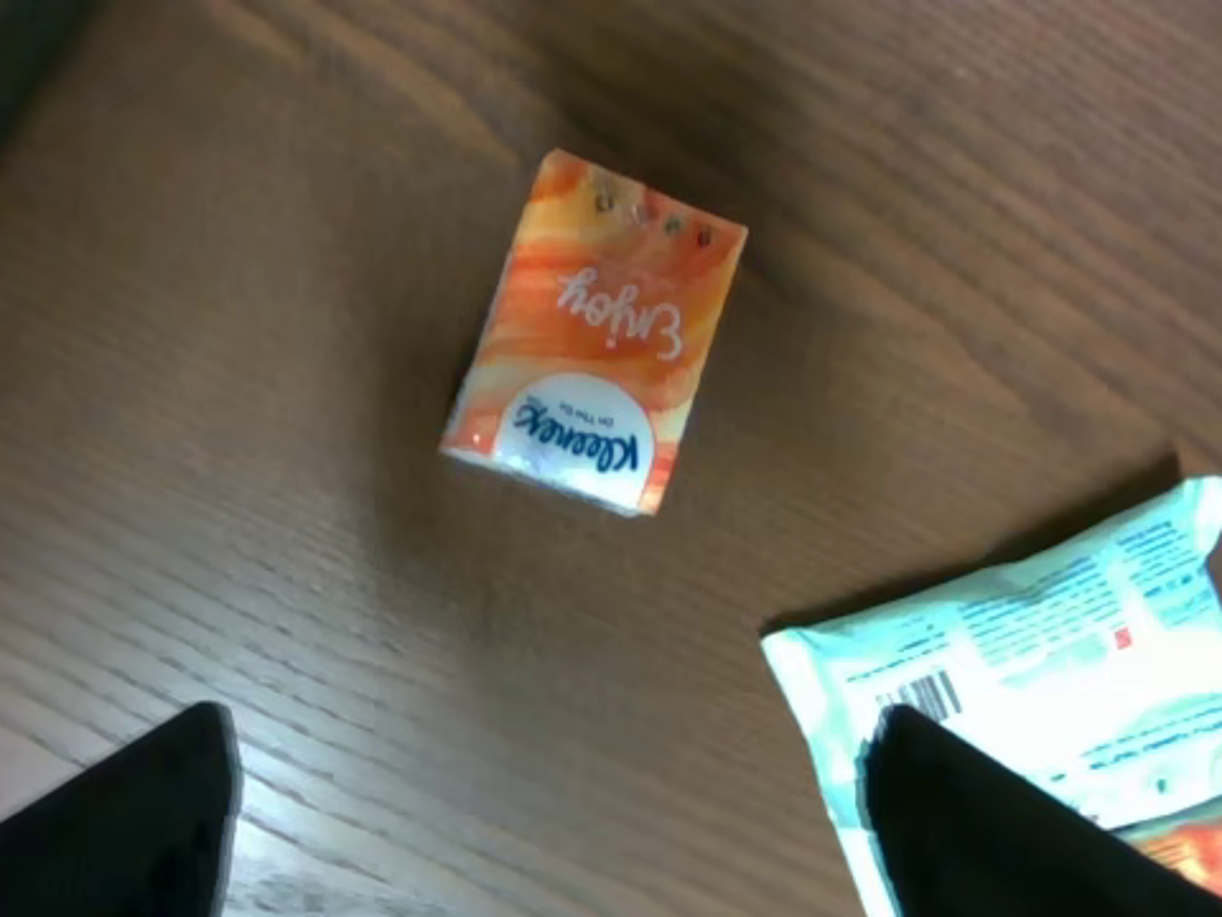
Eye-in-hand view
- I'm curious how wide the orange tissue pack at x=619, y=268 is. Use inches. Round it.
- About 2 inches.
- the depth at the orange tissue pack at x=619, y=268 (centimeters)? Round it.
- About 19 centimeters.
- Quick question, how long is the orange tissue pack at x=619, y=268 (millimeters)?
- About 74 millimeters.
